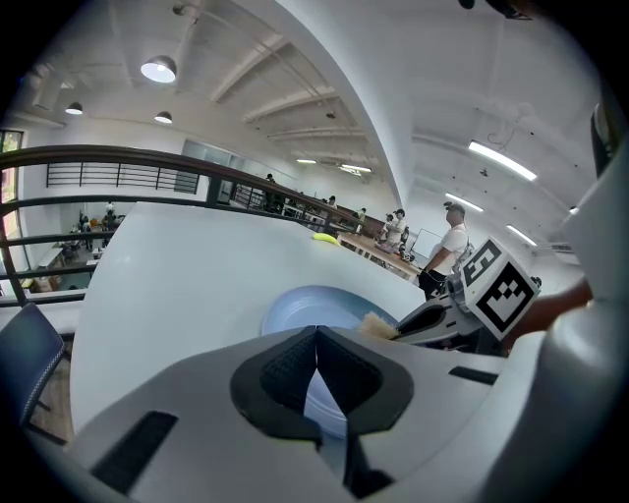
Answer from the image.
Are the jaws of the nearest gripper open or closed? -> Closed at the tips, or nearly so
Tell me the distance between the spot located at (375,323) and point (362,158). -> 624.6 cm
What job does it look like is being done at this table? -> A second gripper seems to be using a tan, fluffy-looking item at the blue plate, perhaps to wipe it or to move the item.
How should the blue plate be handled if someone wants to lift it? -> Grip it by the rim and keep it level so nothing on it slides off.
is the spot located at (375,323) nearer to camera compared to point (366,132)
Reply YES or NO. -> YES
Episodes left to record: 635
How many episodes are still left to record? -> 635 episodes
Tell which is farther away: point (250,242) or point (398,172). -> Point (398,172)
